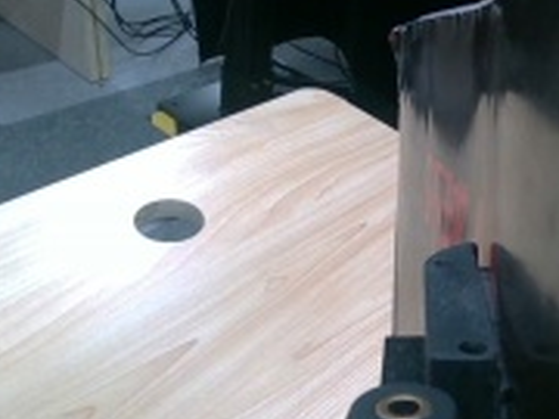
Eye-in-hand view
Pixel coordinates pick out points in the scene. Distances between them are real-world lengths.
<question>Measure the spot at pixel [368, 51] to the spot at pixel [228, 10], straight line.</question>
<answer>My estimate is 33 cm.</answer>
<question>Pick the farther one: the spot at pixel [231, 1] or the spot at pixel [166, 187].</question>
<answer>Farther: the spot at pixel [231, 1]</answer>
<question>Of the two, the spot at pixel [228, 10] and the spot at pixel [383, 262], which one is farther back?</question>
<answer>The spot at pixel [228, 10], it's more distant.</answer>
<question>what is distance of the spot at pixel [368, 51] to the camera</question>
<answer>Roughly 166 cm.</answer>
